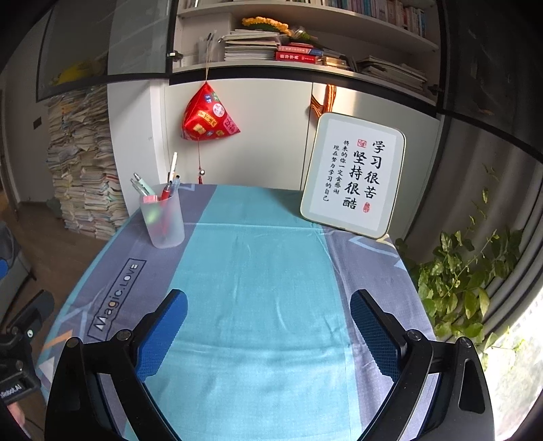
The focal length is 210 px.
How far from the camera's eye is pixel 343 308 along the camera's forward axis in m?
0.265

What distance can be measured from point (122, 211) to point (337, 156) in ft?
3.497

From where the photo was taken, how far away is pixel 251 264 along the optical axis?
0.326 meters

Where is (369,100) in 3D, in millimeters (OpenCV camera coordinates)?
(331, -439, 538)

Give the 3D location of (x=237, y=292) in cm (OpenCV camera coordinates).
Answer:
(-4.5, 8.4, 28.1)

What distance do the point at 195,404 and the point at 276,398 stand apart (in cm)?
8.5

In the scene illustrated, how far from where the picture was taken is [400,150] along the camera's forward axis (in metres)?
0.347

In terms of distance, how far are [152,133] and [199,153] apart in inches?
7.81

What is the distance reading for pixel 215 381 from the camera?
0.178 metres

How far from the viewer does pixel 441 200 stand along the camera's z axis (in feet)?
2.132

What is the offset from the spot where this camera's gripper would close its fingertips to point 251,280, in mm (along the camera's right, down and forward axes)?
(-28, 34, 171)

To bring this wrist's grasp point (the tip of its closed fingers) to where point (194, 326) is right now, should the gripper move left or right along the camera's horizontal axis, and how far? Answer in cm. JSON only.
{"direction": "left", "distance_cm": 9.4}

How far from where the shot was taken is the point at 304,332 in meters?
0.235

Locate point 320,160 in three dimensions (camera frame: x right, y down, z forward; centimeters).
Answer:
(10.4, -14.7, 40.4)

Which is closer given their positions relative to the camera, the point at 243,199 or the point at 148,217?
the point at 148,217

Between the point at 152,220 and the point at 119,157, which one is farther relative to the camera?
the point at 119,157

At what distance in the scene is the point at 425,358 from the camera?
0.160 feet

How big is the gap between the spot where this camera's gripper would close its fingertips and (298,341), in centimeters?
13.9

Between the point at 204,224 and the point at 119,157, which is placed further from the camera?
the point at 119,157

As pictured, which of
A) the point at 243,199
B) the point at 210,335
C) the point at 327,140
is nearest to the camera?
the point at 210,335

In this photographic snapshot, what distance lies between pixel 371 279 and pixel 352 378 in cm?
17.2

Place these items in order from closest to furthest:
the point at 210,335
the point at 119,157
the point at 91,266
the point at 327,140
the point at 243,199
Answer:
the point at 210,335
the point at 91,266
the point at 327,140
the point at 243,199
the point at 119,157

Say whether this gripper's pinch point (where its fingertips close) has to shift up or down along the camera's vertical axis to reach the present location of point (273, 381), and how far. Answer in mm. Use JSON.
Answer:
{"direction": "down", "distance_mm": 124}

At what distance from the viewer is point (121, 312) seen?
22.3 centimetres

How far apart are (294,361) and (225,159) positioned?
0.682 meters

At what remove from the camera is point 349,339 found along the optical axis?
0.740 ft

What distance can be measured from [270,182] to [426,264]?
597 millimetres
